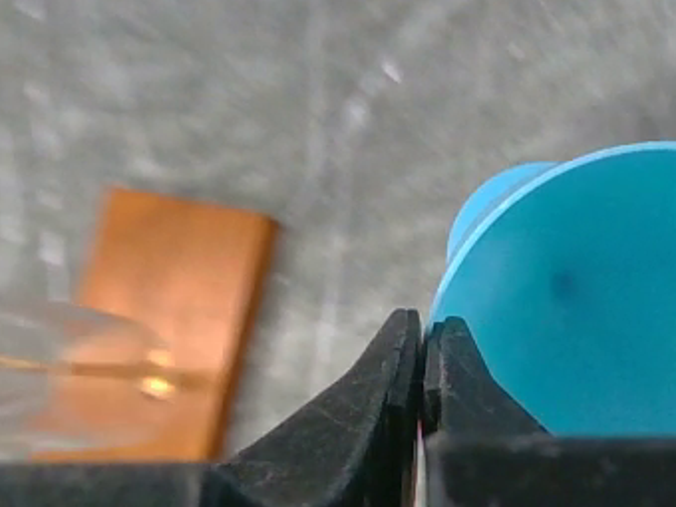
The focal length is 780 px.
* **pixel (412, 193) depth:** 45 centimetres
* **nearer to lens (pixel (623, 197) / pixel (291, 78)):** pixel (623, 197)
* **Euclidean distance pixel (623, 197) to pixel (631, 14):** 29 centimetres
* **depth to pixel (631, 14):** 41 centimetres
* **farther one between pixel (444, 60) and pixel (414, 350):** pixel (444, 60)
